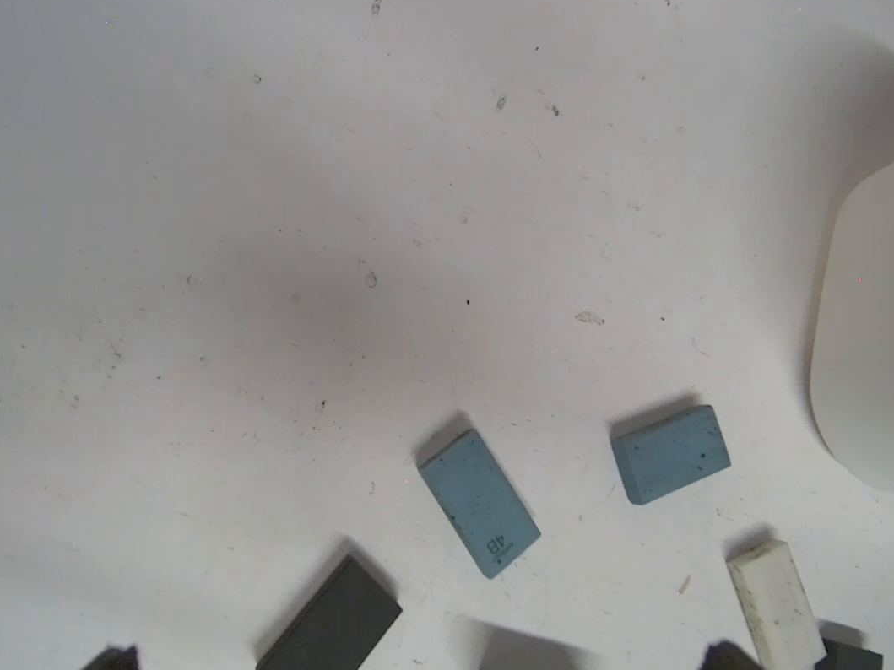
<question>A mislabeled point sits on the blue eraser at x=463, y=477 although it was supposed to mark the white eraser at x=767, y=586. Is the mistake an offset to the left or right?</question>
<answer>left</answer>
<question>To centre the white eraser at x=767, y=586 in the next shot, should the wrist yaw left or right?</question>
<answer>right</answer>
